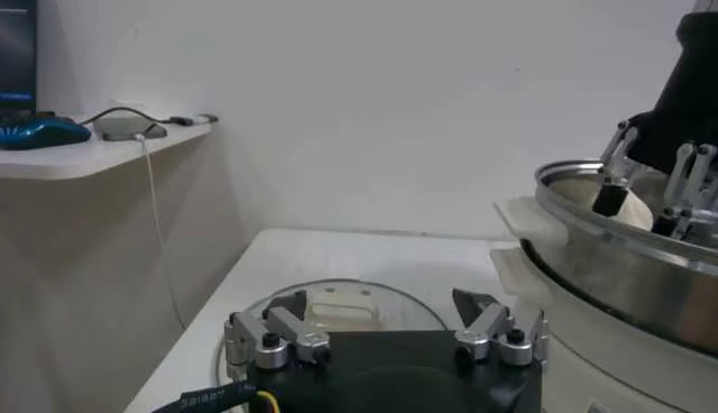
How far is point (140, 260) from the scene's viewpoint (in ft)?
2.75

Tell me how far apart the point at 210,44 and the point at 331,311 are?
54.2 centimetres

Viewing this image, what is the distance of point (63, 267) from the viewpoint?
2.825ft

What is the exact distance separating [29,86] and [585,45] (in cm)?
97.7

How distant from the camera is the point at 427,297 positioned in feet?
1.81

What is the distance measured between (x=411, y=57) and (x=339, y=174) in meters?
0.25

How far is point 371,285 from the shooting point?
1.868 ft

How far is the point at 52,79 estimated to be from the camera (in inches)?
28.17

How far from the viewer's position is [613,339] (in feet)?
0.93

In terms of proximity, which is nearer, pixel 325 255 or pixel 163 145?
pixel 163 145

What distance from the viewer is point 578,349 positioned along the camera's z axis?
0.31 metres

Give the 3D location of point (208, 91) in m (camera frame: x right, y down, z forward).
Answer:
(-0.286, -0.229, 0.698)

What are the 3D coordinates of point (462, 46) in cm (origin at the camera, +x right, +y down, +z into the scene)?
(17.8, -28.4, 63.3)

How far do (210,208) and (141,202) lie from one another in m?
0.15

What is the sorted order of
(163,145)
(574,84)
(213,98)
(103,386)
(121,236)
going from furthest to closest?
(103,386), (121,236), (213,98), (574,84), (163,145)

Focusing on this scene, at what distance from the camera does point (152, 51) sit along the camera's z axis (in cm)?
68.3

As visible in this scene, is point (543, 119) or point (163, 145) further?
point (543, 119)

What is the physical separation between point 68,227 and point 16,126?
47.5 cm

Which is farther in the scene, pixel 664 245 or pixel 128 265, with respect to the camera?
pixel 128 265

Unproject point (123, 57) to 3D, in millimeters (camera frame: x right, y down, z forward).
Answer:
(-444, -291, 691)

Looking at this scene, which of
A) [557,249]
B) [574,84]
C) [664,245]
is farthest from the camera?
[574,84]

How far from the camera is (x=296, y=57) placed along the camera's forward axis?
2.177ft

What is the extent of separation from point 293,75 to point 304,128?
0.316 ft
